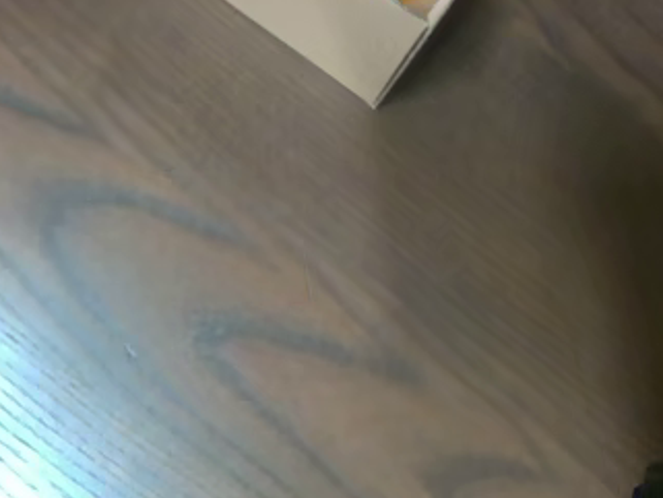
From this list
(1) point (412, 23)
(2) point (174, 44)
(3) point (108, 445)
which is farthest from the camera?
(2) point (174, 44)

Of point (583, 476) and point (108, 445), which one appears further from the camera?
point (583, 476)

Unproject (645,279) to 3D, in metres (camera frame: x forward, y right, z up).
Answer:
(0.357, 0.163, -0.016)

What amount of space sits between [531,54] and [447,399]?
18.5 centimetres

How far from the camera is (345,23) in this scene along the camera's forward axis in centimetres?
27.6

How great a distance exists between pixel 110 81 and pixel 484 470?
26.6 cm

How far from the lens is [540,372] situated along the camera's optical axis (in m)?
0.344

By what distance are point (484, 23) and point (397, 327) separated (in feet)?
0.540

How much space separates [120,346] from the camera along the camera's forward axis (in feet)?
1.030

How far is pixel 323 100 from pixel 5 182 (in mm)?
160

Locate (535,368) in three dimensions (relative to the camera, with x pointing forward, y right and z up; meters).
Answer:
(0.344, 0.103, -0.061)

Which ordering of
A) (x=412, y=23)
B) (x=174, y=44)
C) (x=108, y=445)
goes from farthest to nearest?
(x=174, y=44)
(x=108, y=445)
(x=412, y=23)

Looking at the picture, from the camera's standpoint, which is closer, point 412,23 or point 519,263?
point 412,23

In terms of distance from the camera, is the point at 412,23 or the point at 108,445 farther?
the point at 108,445

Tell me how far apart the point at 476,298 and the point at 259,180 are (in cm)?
12.4

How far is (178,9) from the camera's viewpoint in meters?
0.334

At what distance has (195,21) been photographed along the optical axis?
1.097 feet

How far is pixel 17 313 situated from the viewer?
308 millimetres

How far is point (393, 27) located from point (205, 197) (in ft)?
0.408

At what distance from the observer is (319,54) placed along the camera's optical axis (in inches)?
12.76

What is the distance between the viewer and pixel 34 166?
12.43 inches

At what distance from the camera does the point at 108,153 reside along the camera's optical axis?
322 millimetres

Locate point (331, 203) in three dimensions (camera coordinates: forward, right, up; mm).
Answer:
(336, -1, 22)
